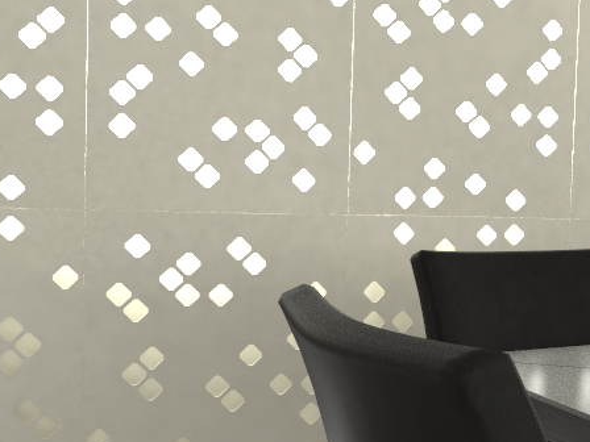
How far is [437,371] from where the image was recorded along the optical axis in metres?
0.72

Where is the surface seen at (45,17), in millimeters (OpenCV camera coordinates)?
(-530, -435, 2587)

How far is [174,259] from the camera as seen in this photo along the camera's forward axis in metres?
2.62

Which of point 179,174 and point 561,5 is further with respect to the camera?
point 561,5

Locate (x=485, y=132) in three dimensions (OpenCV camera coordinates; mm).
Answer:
(466, -219, 2841)

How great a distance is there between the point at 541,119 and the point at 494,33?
273 millimetres

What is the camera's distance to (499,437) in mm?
701

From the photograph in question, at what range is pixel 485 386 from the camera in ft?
2.29

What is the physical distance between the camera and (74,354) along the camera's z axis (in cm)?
258

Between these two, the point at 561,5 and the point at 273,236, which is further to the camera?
the point at 561,5

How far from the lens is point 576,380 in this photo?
3.82 ft

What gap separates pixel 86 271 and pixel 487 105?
40.5 inches

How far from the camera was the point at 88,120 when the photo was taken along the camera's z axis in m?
2.56

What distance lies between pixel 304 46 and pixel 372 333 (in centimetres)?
198

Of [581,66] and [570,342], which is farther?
[581,66]

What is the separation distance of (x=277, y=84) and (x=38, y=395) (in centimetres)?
86

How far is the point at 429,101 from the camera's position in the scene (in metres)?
2.79

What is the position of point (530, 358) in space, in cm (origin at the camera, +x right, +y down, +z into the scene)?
(27, 16, 130)

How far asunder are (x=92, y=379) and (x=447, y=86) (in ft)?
3.49

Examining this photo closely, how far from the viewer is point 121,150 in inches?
102

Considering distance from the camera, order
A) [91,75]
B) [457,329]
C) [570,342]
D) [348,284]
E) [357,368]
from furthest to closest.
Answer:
1. [348,284]
2. [91,75]
3. [570,342]
4. [457,329]
5. [357,368]

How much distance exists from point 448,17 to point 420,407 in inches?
86.6

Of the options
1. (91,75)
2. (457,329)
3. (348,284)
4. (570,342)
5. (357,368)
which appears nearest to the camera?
(357,368)
